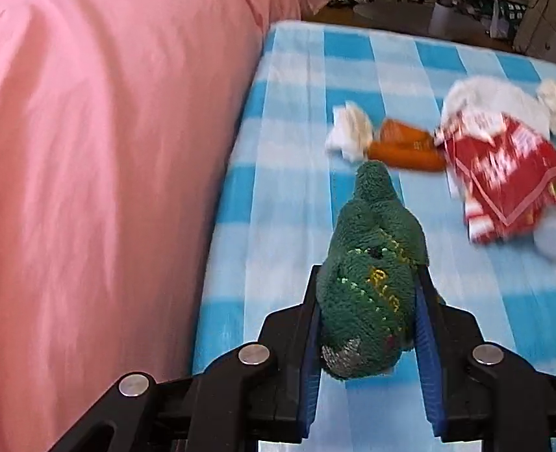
From the camera's viewpoint, the farther of pixel x=81, y=447 and pixel x=479, y=180 is pixel x=479, y=180.
From the camera's viewpoint, the farther of pixel x=404, y=132 and pixel x=165, y=218 is pixel x=404, y=132.
In camera coordinates, pixel x=30, y=109 has a depth of 263 mm.
From the viewpoint of this photo, pixel x=526, y=281 is 242 mm away.
Pixel x=512, y=232 has a depth from the camera of 248 mm.
